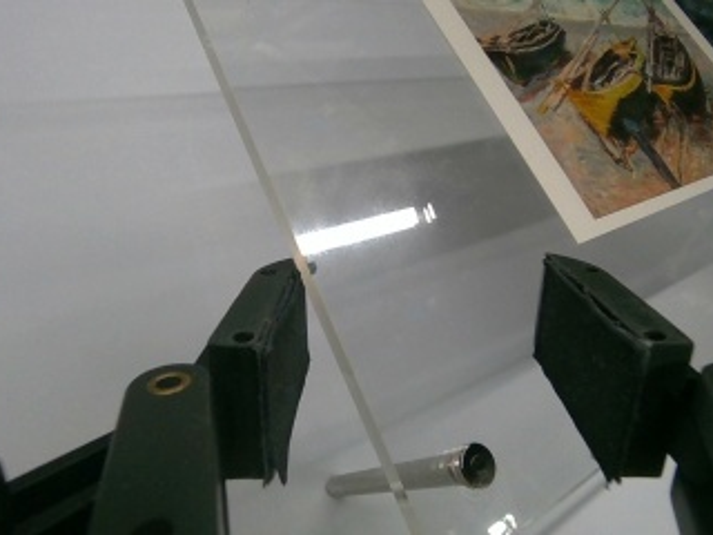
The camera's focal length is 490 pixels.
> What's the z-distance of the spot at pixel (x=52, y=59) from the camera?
From where the picture was taken, the spot at pixel (x=52, y=59) is about 23.3 cm away.
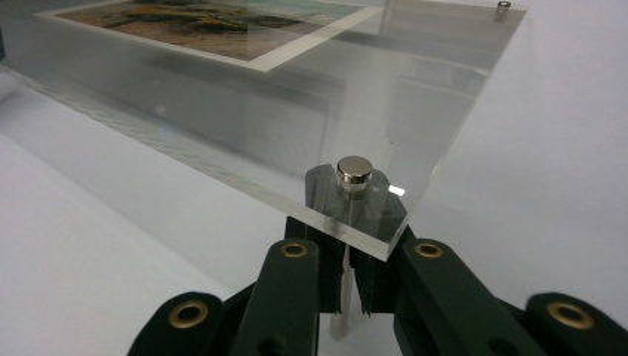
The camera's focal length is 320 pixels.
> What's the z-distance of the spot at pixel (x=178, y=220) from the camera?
From where the picture was taken, the spot at pixel (x=178, y=220) is about 15.1 cm away.
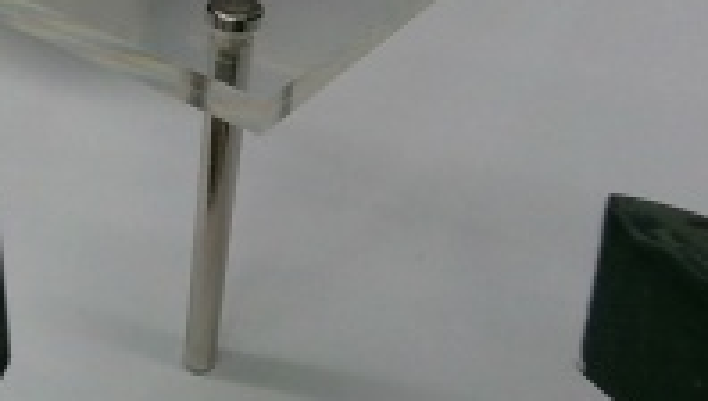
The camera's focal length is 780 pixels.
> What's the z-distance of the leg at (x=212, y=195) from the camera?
From where the picture was taken, the leg at (x=212, y=195) is about 12.0 cm away.
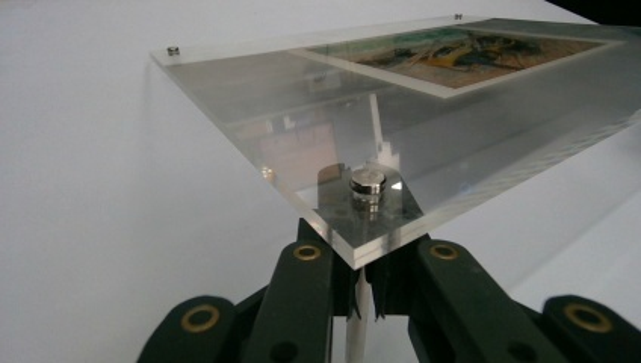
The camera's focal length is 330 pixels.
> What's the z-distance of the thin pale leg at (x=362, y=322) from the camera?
From where the picture was taken, the thin pale leg at (x=362, y=322) is about 8.4 cm away.
